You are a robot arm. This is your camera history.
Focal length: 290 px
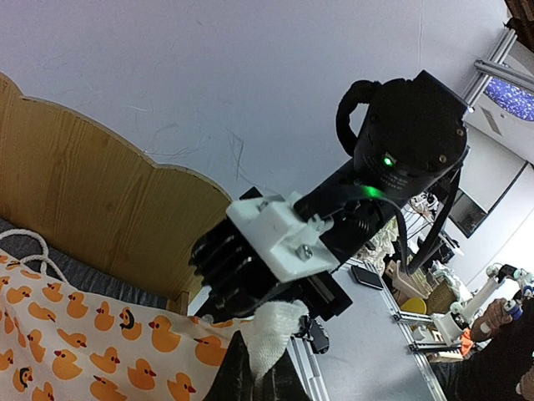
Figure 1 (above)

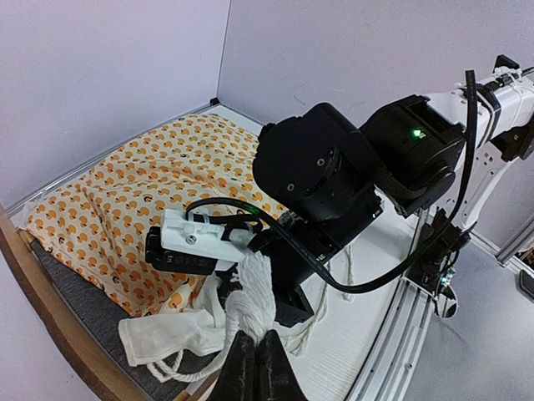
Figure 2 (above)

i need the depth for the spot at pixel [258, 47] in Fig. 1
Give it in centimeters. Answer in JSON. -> {"answer_cm": 47.1}
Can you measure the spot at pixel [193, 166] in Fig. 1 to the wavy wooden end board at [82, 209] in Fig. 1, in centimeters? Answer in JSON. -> {"answer_cm": 32.7}
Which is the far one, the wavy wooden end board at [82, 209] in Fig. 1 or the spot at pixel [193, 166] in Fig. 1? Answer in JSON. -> {"answer": "spot at pixel [193, 166] in Fig. 1"}
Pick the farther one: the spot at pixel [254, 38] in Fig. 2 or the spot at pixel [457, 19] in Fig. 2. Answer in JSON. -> {"answer": "spot at pixel [254, 38] in Fig. 2"}
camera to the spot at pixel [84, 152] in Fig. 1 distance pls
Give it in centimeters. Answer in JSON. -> {"answer_cm": 23.7}
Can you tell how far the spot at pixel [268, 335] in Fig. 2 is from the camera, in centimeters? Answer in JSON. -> {"answer_cm": 8.6}
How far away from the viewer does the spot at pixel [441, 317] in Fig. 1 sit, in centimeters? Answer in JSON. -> {"answer_cm": 87.1}
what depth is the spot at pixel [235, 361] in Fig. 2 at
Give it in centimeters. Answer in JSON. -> {"answer_cm": 7.1}
